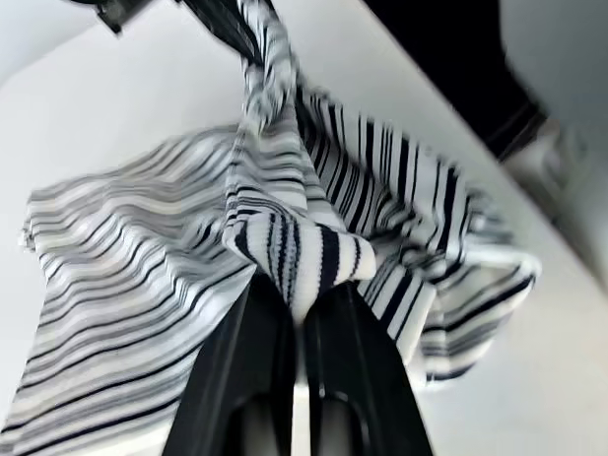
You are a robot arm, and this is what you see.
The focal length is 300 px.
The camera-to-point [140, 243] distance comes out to 19.3 centimetres.
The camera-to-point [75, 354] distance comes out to 16.2 centimetres.
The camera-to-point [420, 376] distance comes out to 11.4 centimetres.
